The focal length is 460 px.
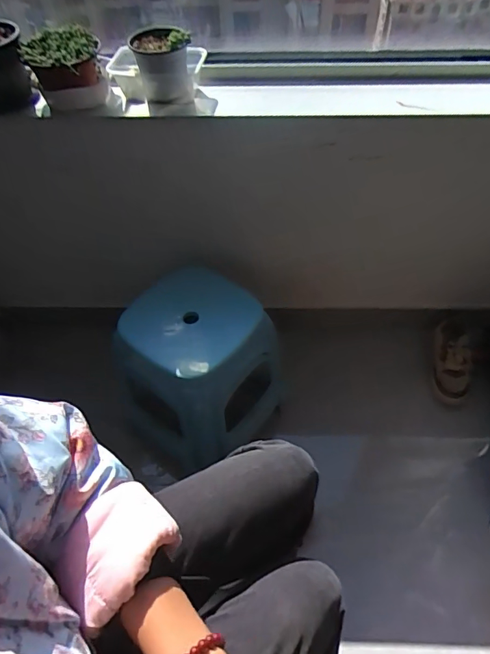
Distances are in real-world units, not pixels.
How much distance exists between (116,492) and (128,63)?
75.0cm

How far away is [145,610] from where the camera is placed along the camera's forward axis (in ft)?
1.115

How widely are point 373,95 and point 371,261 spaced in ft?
1.416

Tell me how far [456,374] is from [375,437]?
0.254 metres

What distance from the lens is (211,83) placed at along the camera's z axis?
906 millimetres

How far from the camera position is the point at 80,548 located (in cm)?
35.6

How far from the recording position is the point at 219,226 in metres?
1.110

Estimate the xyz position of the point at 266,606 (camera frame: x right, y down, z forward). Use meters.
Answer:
(0.023, 0.292, 0.479)

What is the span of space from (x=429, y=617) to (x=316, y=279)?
0.783 metres

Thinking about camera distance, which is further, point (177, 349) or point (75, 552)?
point (177, 349)

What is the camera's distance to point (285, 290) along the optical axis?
1.247 m

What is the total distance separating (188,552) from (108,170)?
763 mm

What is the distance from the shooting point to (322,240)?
114.2cm

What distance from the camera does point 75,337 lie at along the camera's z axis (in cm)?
123.7

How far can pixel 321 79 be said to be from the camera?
881 millimetres

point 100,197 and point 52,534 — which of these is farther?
point 100,197

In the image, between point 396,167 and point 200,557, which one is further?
point 396,167

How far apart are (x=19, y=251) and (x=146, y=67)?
1.926ft

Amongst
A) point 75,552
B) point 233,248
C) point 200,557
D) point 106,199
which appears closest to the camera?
point 75,552

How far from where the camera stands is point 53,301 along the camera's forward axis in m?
1.249

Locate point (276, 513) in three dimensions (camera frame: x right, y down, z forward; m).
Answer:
(0.037, 0.219, 0.540)

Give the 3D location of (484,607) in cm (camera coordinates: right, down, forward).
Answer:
(46.5, 54.4, 89.3)

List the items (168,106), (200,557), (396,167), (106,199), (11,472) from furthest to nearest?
(106,199) → (396,167) → (168,106) → (200,557) → (11,472)
